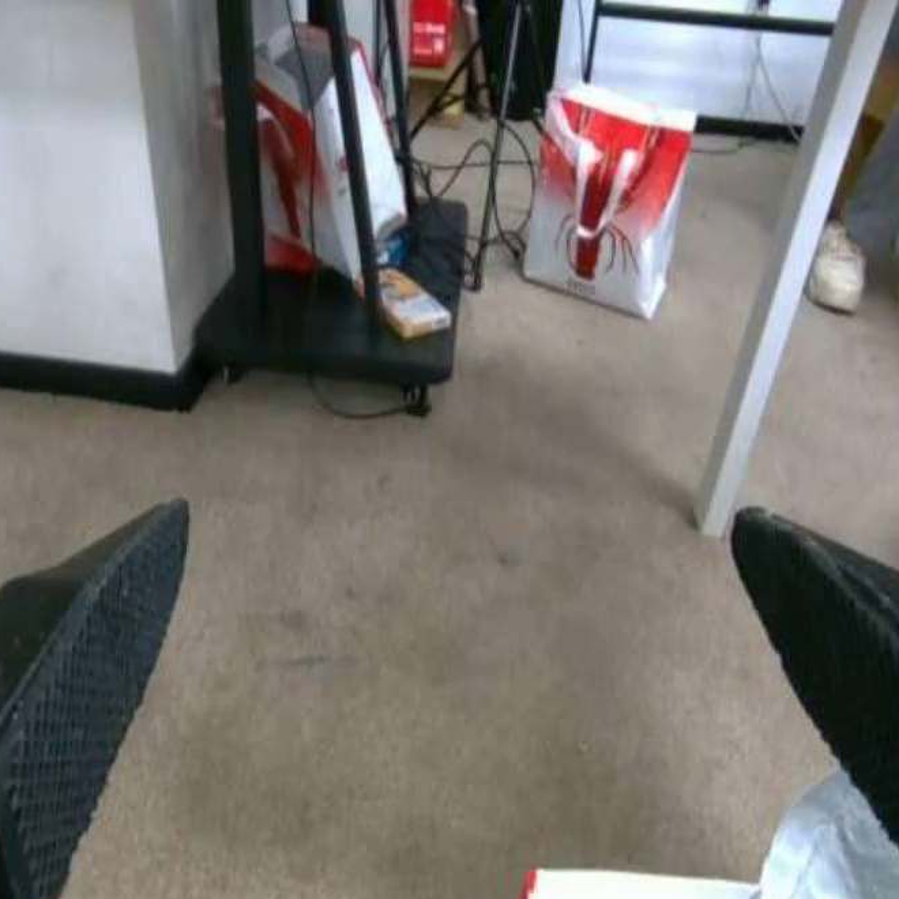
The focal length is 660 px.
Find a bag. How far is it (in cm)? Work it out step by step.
Pixel: (614, 154)
Endpoints: (538, 187), (677, 212)
Size in the image = √((677 − 538)² + (212 − 187)²) = 141 px
Real size ≈ 28.3 cm
Distance = focal length × real size / size in the image = 660 × 28.3 / 141 = 132.5 cm
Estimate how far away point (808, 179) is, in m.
0.699
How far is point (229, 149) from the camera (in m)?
0.981
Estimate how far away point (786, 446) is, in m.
1.098
